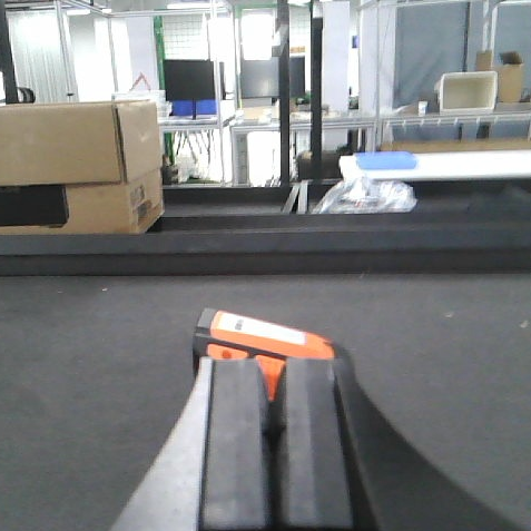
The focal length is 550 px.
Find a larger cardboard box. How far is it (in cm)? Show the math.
Pixel: (52, 167)
Edges: (36, 105), (39, 232)
Size in pixels = sqrt((39 - 36)^2 + (232 - 105)^2) = 127 px
Actual size: about 23.0 cm
Distance from the camera = focal length * actual size / size in pixels = 550 * 23.0 / 127 = 99.6 cm
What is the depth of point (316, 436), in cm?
8.7
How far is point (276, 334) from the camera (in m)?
0.346
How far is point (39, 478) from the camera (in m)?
0.496
